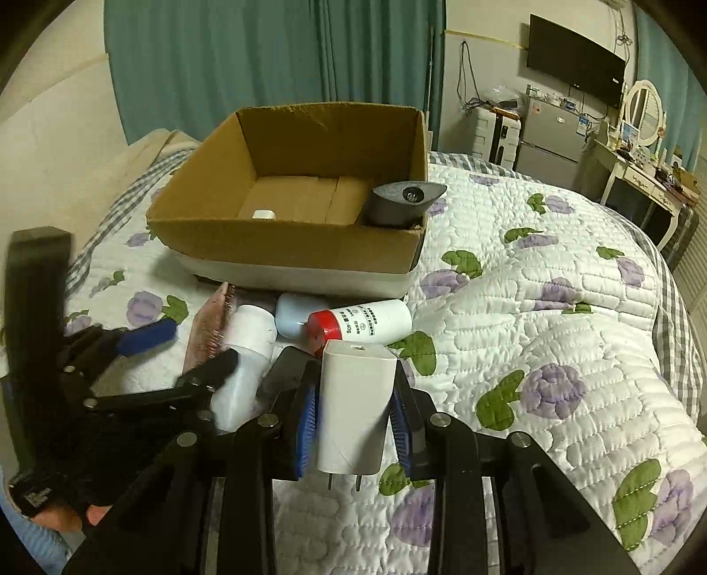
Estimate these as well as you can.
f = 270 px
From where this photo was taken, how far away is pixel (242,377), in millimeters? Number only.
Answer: 172
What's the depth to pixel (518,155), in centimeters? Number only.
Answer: 119.2
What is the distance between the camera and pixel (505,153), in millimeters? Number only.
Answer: 1207
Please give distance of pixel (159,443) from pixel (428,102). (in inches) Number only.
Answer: 84.8
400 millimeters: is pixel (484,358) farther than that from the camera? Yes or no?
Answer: No
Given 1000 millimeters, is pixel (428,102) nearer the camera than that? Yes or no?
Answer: No
